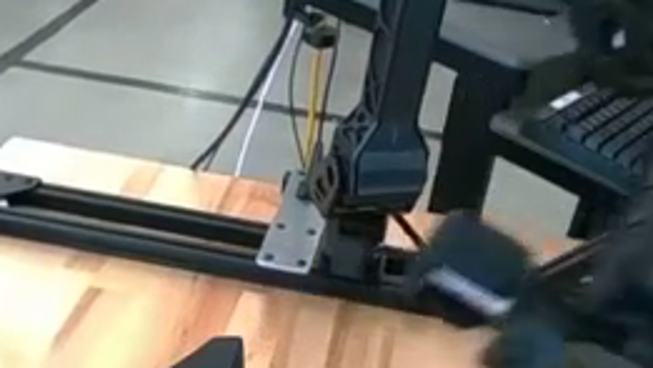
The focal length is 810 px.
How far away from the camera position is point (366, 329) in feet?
2.307

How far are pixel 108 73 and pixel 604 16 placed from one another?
2.920 meters

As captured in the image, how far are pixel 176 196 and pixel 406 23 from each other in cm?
35.0

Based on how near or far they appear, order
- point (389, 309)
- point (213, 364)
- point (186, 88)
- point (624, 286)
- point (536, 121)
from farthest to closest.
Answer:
point (186, 88)
point (536, 121)
point (389, 309)
point (624, 286)
point (213, 364)

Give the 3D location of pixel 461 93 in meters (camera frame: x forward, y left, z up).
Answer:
(1.008, -0.166, 0.110)

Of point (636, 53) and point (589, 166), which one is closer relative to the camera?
point (636, 53)

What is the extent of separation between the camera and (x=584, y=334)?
0.311 metres

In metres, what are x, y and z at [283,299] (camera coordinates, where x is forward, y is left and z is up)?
(0.728, 0.039, -0.104)

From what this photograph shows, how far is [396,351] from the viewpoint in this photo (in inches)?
26.94

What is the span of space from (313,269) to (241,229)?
3.75 inches

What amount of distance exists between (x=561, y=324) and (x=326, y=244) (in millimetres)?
435

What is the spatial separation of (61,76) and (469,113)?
7.721 ft

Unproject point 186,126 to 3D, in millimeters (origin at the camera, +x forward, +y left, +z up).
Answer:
(2816, 484, 195)

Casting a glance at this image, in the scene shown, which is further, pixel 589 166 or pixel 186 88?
pixel 186 88

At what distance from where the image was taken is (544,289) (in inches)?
12.39

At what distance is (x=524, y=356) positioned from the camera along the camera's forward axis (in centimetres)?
30.7

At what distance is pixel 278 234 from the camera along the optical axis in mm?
771

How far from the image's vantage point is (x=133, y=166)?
0.883 metres

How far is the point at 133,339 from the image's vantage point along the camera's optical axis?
25.93 inches

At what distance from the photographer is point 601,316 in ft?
1.004

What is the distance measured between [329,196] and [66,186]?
0.958ft

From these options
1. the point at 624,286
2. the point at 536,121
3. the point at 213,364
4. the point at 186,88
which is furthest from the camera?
the point at 186,88
